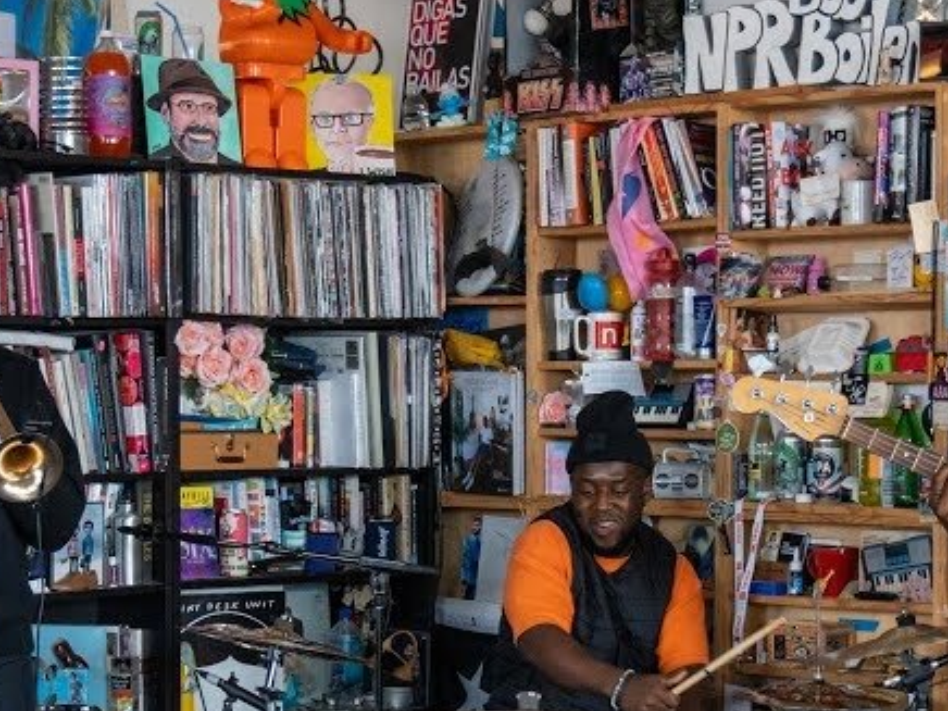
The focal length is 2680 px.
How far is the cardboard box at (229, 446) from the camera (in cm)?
659.4
